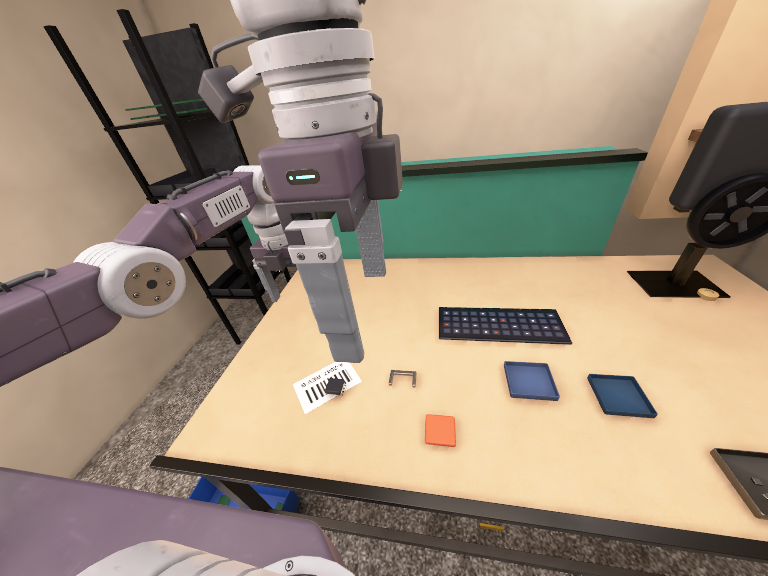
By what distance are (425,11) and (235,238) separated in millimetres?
1804

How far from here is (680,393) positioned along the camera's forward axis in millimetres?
798

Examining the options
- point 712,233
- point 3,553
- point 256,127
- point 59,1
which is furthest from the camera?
point 256,127

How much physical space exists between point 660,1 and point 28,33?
3278 mm

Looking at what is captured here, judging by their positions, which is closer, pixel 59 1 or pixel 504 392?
pixel 504 392

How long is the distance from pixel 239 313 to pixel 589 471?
265.4 cm

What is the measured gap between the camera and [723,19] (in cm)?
104.5

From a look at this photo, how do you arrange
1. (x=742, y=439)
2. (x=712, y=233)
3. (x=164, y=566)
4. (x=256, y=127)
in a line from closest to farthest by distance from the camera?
(x=164, y=566) < (x=742, y=439) < (x=712, y=233) < (x=256, y=127)

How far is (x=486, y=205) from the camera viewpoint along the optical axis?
1.312 metres

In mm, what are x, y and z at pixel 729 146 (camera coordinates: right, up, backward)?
(1014, 415, -830)

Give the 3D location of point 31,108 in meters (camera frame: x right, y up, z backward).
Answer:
(-1.735, 0.883, -1.393)

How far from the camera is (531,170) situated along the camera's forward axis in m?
1.195

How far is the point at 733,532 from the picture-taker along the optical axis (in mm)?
564

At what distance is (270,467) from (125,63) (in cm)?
256.7

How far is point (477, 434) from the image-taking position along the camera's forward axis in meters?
0.768

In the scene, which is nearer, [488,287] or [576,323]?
[576,323]

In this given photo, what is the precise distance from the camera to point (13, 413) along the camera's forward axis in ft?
4.399

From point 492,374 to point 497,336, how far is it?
16.4 centimetres

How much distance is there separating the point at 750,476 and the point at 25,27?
10.318ft

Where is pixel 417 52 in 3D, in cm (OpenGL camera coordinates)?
(21.8, 153.5, -184.5)

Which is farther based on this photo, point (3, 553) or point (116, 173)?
point (116, 173)

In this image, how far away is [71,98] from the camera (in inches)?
60.79

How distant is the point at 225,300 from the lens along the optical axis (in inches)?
105.23
